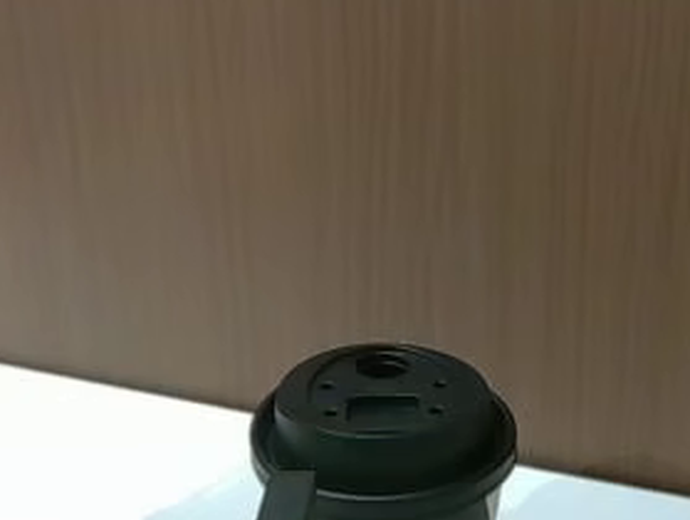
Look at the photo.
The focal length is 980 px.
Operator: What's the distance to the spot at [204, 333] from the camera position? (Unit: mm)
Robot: Roughly 535 mm.
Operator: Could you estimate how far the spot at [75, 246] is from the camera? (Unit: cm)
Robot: The camera is 55.3 cm from the spot at [75, 246].
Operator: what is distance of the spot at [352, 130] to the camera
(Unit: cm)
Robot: The camera is 45.4 cm from the spot at [352, 130].
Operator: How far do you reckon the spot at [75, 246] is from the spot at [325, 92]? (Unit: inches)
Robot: 7.2 in or so.
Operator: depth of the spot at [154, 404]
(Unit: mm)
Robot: Looks like 550 mm.
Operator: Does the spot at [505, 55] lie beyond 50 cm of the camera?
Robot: No
